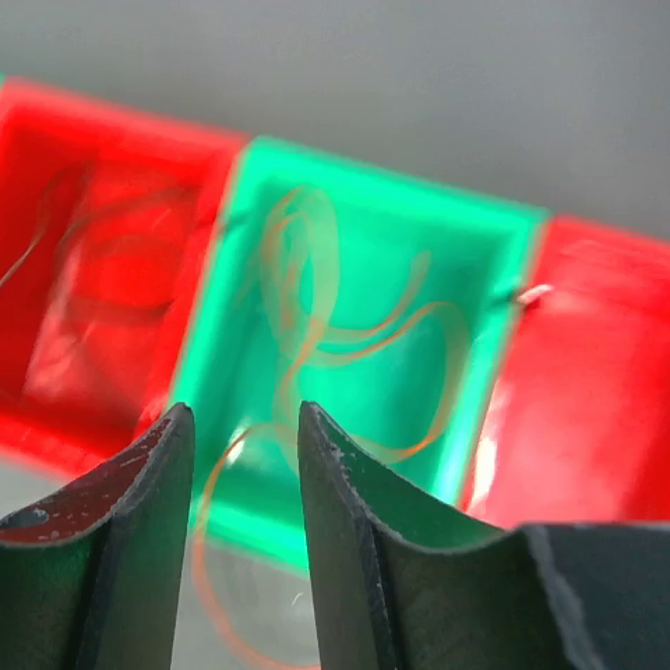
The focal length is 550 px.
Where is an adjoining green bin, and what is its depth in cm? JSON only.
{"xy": [422, 258], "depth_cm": 28.7}
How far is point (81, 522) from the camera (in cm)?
7.2
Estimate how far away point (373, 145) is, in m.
0.296
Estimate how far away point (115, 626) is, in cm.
6.2
